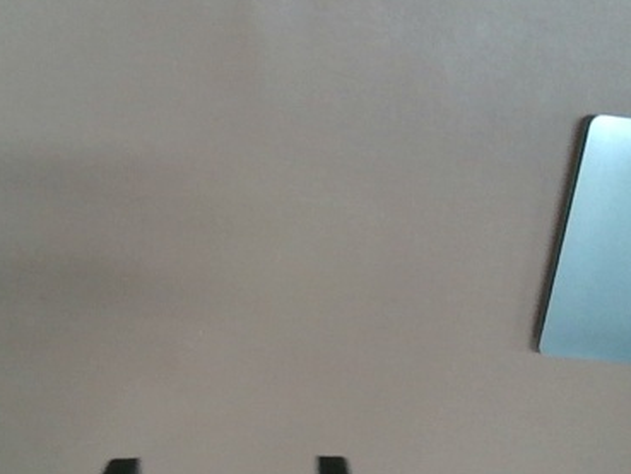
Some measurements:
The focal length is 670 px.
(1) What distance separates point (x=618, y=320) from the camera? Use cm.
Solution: 59.2 centimeters
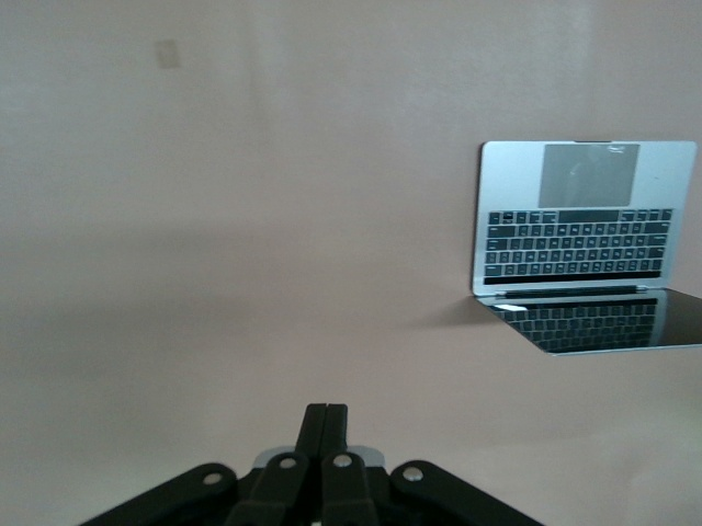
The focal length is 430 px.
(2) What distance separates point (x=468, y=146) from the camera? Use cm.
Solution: 54.7 centimeters
